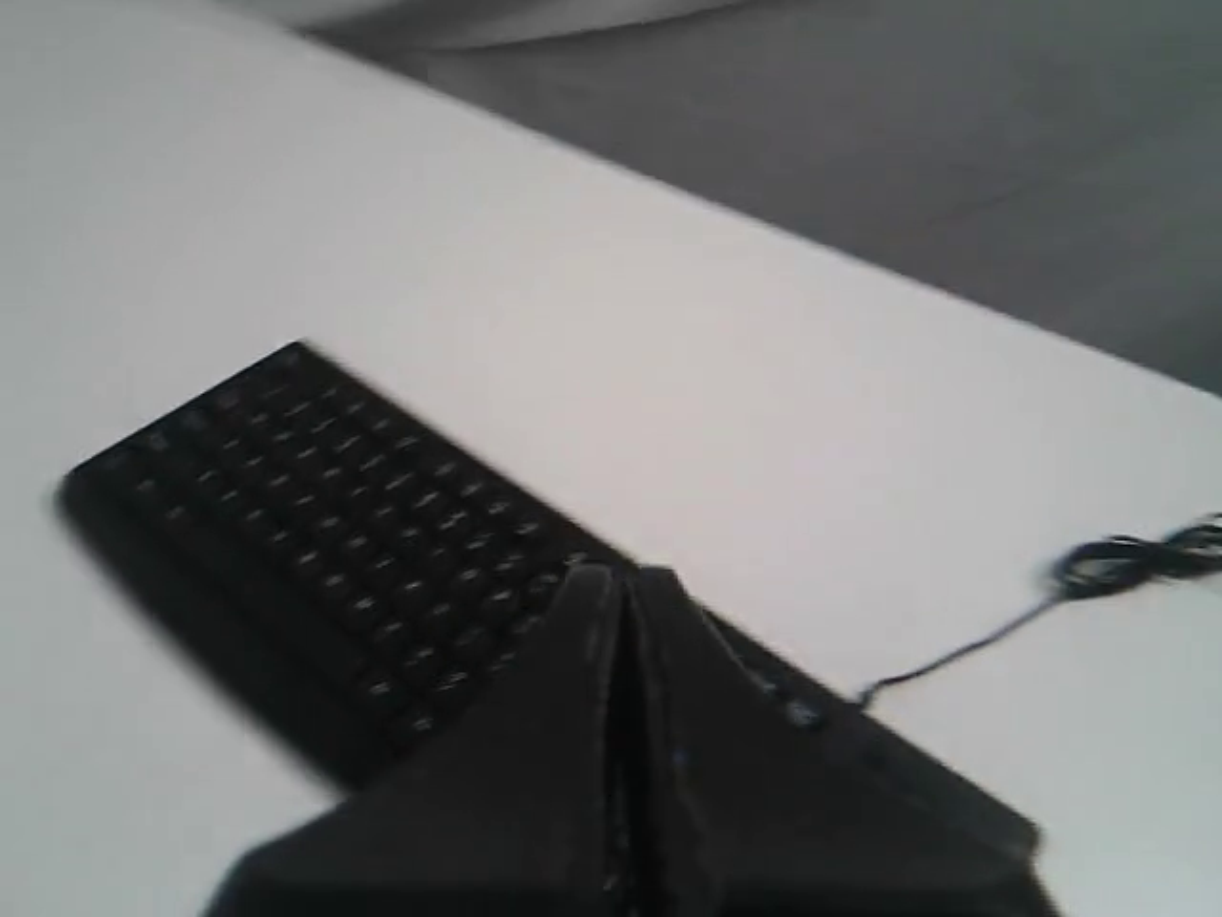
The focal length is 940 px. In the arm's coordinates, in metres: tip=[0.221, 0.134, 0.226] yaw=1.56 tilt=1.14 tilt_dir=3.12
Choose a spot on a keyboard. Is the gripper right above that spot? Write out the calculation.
Keyboard: pixel (354, 574)
Where the gripper would land: below the image
Gap right in the image ≈ -0.099 m
Gap up in the image ≈ 0.181 m
Image right, in the arm's axes = (cos(yaw), sin(yaw)) = (cos(1.56), sin(1.56)) = (0.011, 1.000)
Image up, in the arm's axes = (-sin(yaw), cos(yaw)) = (-1.000, 0.011)
Move = gap right × image right + gap up × image up = -0.099 × (0.011, 1.000) + 0.181 × (-1.000, 0.011) = (-0.182, -0.097) m
New position = tip + move = (0.221, 0.134) + (-0.182, -0.097) = (0.039, 0.037) m
Length of the move = √((-0.182)² + (-0.097)²) = 0.206 m
Lined up (within 0.02 m)? 0.206 ≥ 0.02, so no
